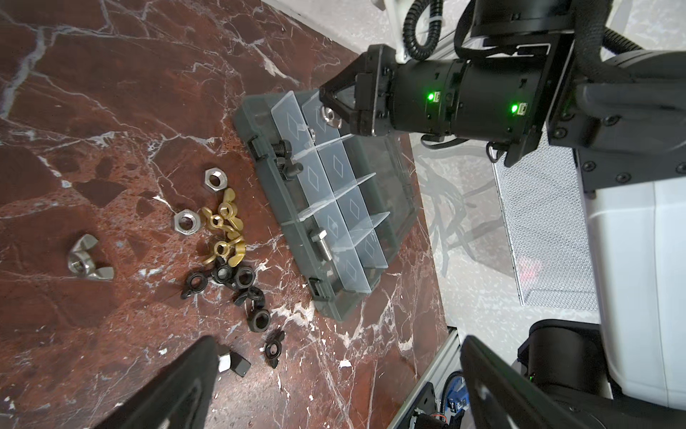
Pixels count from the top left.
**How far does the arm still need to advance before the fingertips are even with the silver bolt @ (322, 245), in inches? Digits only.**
9.8

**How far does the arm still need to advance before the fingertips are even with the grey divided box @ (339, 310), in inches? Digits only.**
7.3

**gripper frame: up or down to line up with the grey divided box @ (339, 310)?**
down

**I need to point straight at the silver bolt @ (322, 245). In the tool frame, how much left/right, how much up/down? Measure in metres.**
0.025 to the left; 0.119 down

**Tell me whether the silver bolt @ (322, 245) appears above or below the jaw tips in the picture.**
above

